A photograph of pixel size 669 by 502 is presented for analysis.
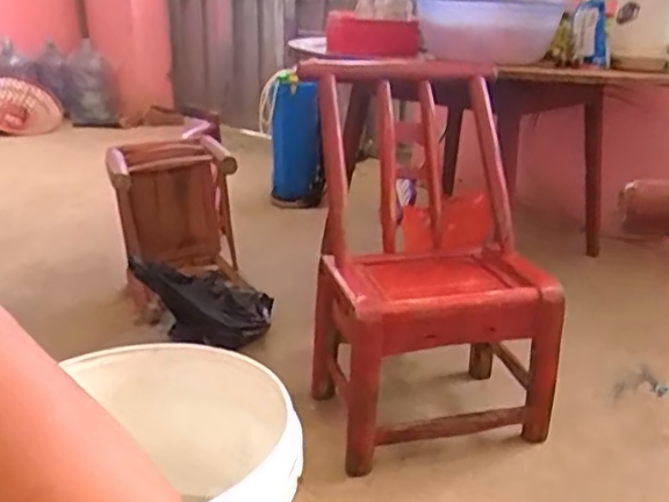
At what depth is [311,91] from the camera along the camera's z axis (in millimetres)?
2384

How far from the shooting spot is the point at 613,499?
1065 mm

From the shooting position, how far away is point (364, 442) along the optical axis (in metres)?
1.134

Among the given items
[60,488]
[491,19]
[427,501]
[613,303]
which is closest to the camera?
[60,488]

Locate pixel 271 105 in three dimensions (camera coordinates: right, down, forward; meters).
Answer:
(-0.235, -0.546, 2.582)

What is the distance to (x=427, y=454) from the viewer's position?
1.231 meters

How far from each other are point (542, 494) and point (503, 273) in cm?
37.9

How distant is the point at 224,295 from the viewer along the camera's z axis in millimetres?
1527

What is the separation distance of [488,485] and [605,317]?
45.77 inches

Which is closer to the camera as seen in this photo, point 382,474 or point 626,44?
point 382,474

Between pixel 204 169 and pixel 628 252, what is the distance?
52.98 inches

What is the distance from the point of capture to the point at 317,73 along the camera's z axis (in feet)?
4.146

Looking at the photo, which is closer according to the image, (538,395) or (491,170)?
(538,395)

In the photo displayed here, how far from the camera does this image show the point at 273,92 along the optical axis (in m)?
2.552

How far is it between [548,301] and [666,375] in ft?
1.491

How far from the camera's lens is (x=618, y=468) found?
3.698 feet

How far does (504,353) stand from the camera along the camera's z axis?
1.280 meters

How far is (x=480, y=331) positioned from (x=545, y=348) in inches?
4.40

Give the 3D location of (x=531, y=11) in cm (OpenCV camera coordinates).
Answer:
(39.1, -47.7, 132.3)

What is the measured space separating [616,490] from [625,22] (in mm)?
1065

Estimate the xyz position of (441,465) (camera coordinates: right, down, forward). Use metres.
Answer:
(0.189, 0.376, 1.188)

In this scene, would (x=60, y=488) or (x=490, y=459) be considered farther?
(x=490, y=459)

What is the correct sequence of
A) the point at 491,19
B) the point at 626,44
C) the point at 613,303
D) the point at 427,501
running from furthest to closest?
the point at 613,303 > the point at 626,44 > the point at 491,19 > the point at 427,501
